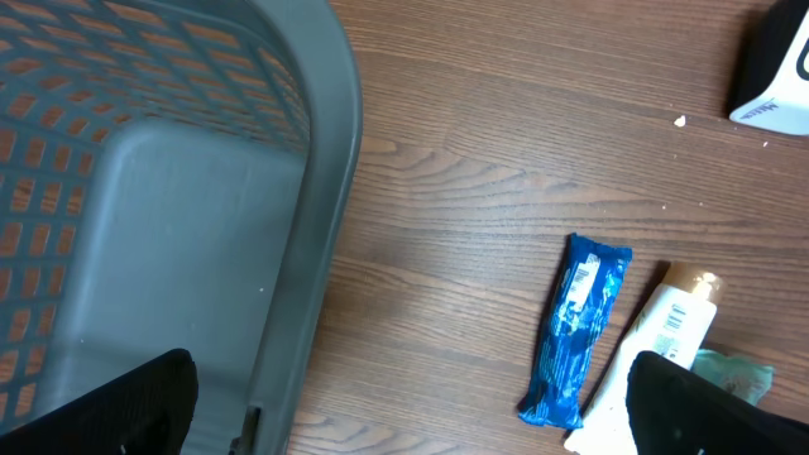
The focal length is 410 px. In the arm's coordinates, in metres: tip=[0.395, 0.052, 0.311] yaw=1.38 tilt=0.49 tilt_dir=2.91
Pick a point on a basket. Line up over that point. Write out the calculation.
Basket: at (181, 105)
Going straight down, the gripper lands at: (398, 273)
Error right in the image ≈ -0.181 m
Error up in the image ≈ 0.141 m
Image right, in the arm's axes = (cos(yaw), sin(yaw)) = (cos(1.38), sin(1.38)) = (0.190, 0.982)
Image up, in the arm's axes = (-sin(yaw), cos(yaw)) = (-0.982, 0.190)
Move = error right × image right + error up × image up = -0.181 × (0.190, 0.982) + 0.141 × (-0.982, 0.190) = (-0.173, -0.151) m
Target = tip + move = (0.395, 0.052) + (-0.173, -0.151) = (0.222, -0.099) m
Distance to move = √((-0.173)² + (-0.151)²) = 0.230 m
Lined up to begin with (within 0.02 m)? 0.230 ≥ 0.02, so no
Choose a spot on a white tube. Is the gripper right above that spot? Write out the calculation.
White tube: at (666, 333)
Going straight down, the gripper lands at: (398, 273)
Error right in the image ≈ 0.246 m
Error up in the image ≈ -0.050 m
Image right, in the arm's axes = (cos(yaw), sin(yaw)) = (cos(1.38), sin(1.38)) = (0.190, 0.982)
Image up, in the arm's axes = (-sin(yaw), cos(yaw)) = (-0.982, 0.190)
Move = error right × image right + error up × image up = 0.246 × (0.190, 0.982) + (-0.050) × (-0.982, 0.190) = (0.096, 0.232) m
Target = tip + move = (0.395, 0.052) + (0.096, 0.232) = (0.491, 0.284) m
Distance to move = √(0.096² + 0.232²) = 0.251 m
Lined up (within 0.02 m)? 0.251 ≥ 0.02, so no
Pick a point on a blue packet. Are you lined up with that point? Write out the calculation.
Blue packet: at (597, 264)
Going straight down, the gripper lands at: (398, 273)
Error right in the image ≈ 0.186 m
Error up in the image ≈ 0.012 m
Image right, in the arm's axes = (cos(yaw), sin(yaw)) = (cos(1.38), sin(1.38)) = (0.190, 0.982)
Image up, in the arm's axes = (-sin(yaw), cos(yaw)) = (-0.982, 0.190)
Move = error right × image right + error up × image up = 0.186 × (0.190, 0.982) + 0.012 × (-0.982, 0.190) = (0.024, 0.185) m
Target = tip + move = (0.395, 0.052) + (0.024, 0.185) = (0.419, 0.237) m
Distance to move = √(0.024² + 0.185²) = 0.187 m
Lined up (within 0.02 m)? 0.187 ≥ 0.02, so no
